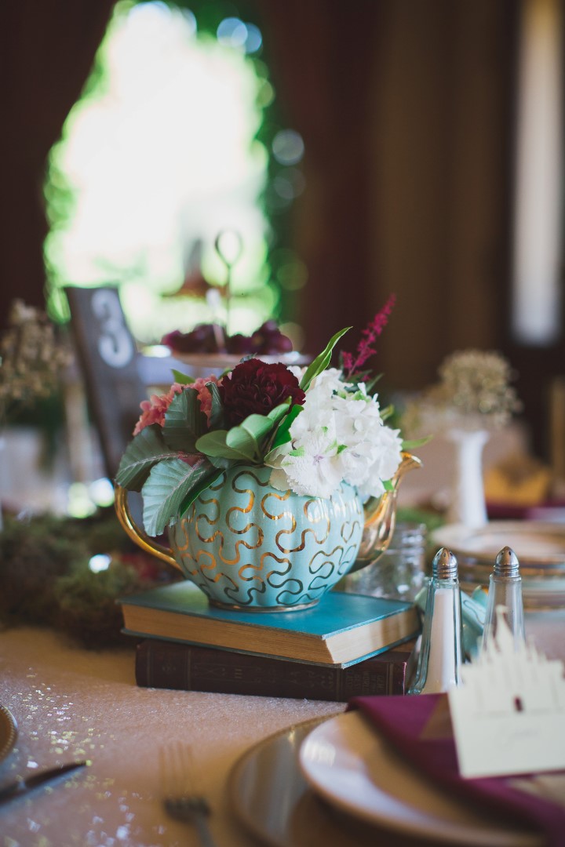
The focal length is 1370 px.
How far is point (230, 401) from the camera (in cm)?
98.5
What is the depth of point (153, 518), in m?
0.984
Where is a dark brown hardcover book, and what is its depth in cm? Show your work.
Location: (265, 671)
Edges: (136, 667), (405, 679)
Apparent size = sqrt((405 - 136)**2 + (679 - 667)**2) = 269 px
Actual size ~ 19.6 cm
Distance = focal length * actual size / apparent size = 1370 * 19.6 / 269 = 99.8 cm
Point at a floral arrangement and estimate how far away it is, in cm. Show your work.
Location: (264, 432)
Edges: (121, 463), (391, 409)
Apparent size = sqrt((391 - 121)**2 + (463 - 409)**2) = 275 px
Actual size ~ 19.9 cm
Distance = focal length * actual size / apparent size = 1370 * 19.9 / 275 = 99.1 cm
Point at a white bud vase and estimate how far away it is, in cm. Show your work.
Location: (468, 478)
Edges: (468, 430), (468, 526)
Apparent size = 526 - 430 = 96 px
Actual size ~ 10.4 cm
Distance = focal length * actual size / apparent size = 1370 * 10.4 / 96 = 148.4 cm
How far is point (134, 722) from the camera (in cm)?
94.7
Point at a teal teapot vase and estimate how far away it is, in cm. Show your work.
Location: (270, 539)
Edges: (138, 544), (392, 529)
Apparent size = sqrt((392 - 138)**2 + (544 - 529)**2) = 254 px
Actual size ~ 18.6 cm
Distance = focal length * actual size / apparent size = 1370 * 18.6 / 254 = 100.3 cm
